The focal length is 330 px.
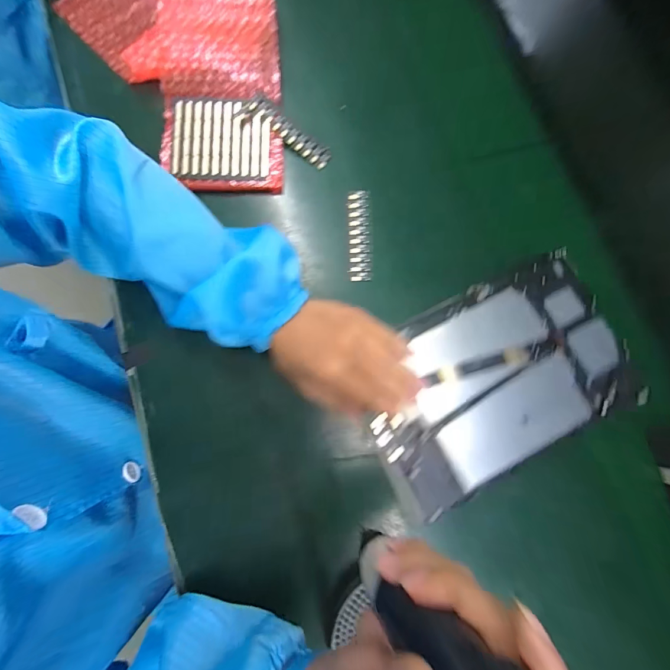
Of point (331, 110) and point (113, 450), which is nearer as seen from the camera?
point (113, 450)

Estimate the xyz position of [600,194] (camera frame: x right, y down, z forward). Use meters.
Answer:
(0.604, -0.320, 0.745)

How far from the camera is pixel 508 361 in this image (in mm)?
291

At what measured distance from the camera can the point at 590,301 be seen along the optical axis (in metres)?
0.306

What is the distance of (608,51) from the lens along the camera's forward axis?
552mm

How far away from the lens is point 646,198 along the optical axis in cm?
70.2

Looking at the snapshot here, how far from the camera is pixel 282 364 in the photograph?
0.265 metres

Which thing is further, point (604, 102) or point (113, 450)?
point (604, 102)

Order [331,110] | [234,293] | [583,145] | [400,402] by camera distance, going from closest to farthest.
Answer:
[234,293]
[400,402]
[331,110]
[583,145]

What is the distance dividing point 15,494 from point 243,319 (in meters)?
0.175

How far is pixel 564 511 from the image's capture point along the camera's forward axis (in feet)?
0.973

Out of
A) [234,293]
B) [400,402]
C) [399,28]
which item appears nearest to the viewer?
[234,293]

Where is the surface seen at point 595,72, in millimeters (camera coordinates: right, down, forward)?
(461, -466, 581)

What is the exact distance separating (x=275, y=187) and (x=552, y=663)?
0.376 meters

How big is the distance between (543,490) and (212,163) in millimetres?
450

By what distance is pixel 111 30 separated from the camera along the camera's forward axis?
370 millimetres

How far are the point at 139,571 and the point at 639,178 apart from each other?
1058 mm

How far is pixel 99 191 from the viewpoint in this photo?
239 millimetres

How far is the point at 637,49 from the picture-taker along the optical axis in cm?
53.7

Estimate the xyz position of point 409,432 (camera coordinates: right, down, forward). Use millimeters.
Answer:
(63, 83, 279)

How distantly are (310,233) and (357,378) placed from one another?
1.865 ft

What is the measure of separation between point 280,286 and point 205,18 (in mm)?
323

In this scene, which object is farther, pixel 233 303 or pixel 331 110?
pixel 331 110
